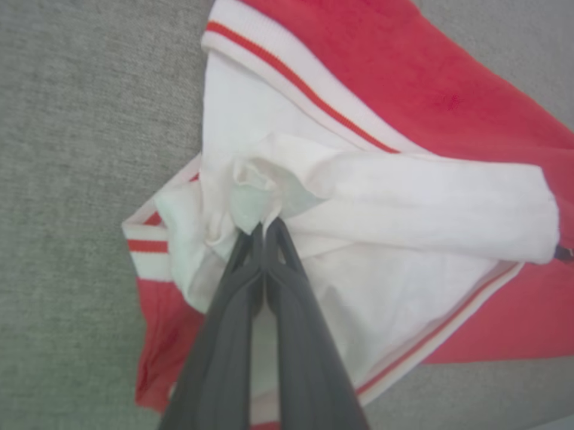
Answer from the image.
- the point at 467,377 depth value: 17.0 centimetres
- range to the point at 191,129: 10.8 centimetres
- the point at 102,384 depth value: 9.3 centimetres
